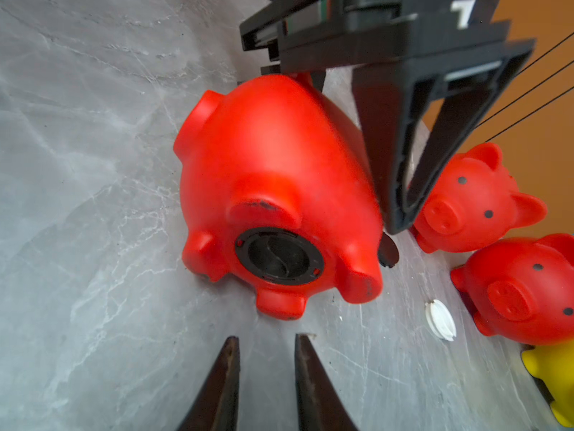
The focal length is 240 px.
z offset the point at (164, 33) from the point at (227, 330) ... 8.7 cm.
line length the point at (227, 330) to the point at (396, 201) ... 11.2 cm.
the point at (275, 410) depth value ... 13.7 cm.
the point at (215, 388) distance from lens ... 6.7 cm.
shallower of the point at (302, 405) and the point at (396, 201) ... The point at (302, 405).
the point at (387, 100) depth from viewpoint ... 7.2 cm.
